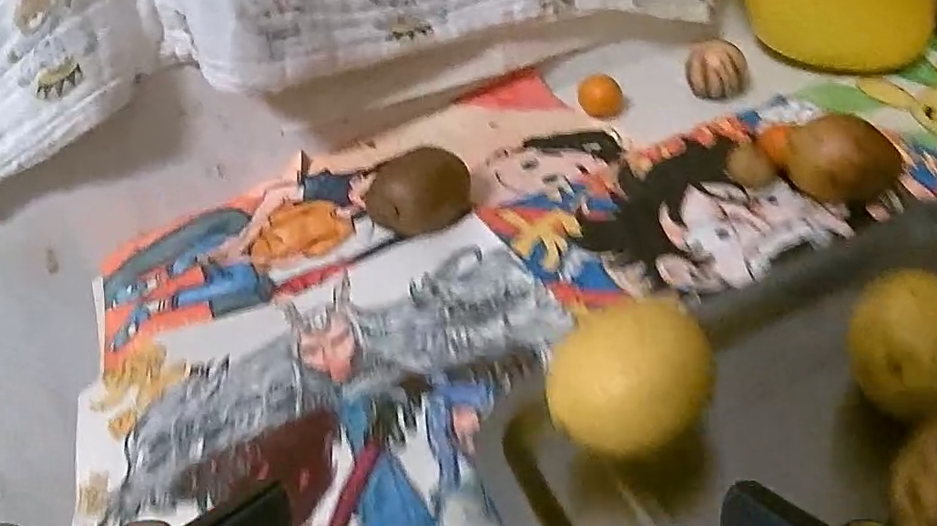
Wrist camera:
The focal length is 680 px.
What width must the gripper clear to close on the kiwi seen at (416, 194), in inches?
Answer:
About 2.5 in
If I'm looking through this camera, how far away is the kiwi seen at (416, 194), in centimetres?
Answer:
About 37.6 cm
